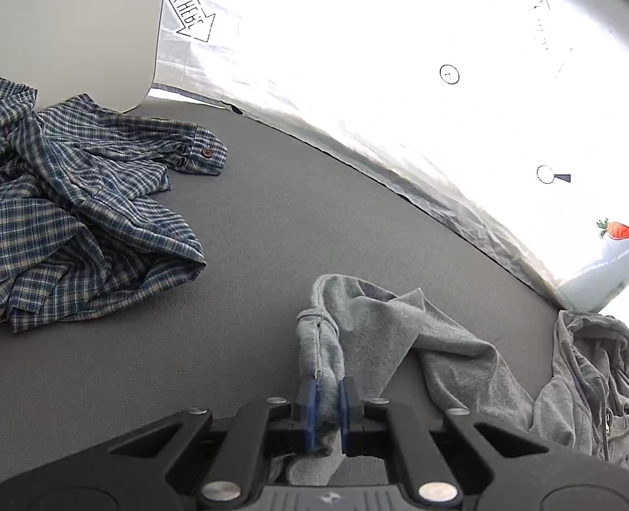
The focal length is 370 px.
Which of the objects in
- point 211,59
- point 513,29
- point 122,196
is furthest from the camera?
point 211,59

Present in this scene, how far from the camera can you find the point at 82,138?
333 millimetres

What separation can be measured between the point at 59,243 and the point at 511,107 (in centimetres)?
52.2

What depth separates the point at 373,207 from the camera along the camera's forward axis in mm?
478

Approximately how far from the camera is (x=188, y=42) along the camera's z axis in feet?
1.57

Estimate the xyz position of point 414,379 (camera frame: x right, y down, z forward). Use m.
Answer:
(0.086, 0.105, 0.294)

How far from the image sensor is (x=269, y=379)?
255 mm

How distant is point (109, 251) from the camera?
0.26 meters

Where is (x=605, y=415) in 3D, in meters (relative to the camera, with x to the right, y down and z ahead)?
(0.351, 0.182, 0.308)

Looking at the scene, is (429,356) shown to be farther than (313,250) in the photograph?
No

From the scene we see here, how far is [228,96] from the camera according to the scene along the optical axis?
53.9cm

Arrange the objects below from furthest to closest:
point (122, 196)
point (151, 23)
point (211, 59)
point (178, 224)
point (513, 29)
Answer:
1. point (211, 59)
2. point (151, 23)
3. point (513, 29)
4. point (178, 224)
5. point (122, 196)

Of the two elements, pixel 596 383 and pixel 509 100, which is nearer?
pixel 596 383

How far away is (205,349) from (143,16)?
448 millimetres

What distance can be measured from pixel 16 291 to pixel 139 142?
245mm

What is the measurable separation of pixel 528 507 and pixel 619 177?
52.7 cm

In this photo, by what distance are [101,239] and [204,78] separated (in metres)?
0.38

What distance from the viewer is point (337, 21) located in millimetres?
453

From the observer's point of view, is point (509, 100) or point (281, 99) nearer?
point (509, 100)

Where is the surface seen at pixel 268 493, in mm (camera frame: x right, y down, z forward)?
(-9, 43, 56)

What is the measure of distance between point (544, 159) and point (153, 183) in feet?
1.59

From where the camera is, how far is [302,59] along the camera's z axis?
49.8 centimetres

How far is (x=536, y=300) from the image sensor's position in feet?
1.58
